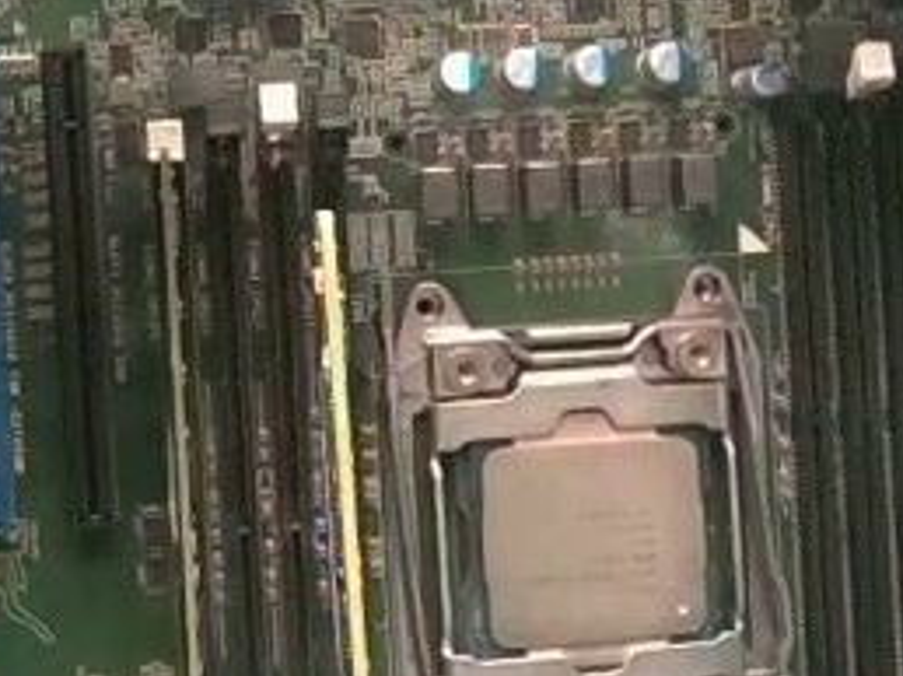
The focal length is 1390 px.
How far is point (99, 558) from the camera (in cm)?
26.9
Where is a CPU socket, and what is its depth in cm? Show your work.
Pixel: (586, 576)
Opposite edges: (393, 536), (767, 521)
Size in the image = sqrt((767 - 393)**2 + (536 - 521)**2) = 374 px
Real size ~ 7.5 cm
Depth = focal length * real size / size in the image = 1390 * 7.5 / 374 = 27.9 cm
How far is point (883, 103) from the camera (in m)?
0.28
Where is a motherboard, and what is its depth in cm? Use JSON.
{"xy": [33, 338], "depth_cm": 26.8}
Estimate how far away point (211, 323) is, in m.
0.27
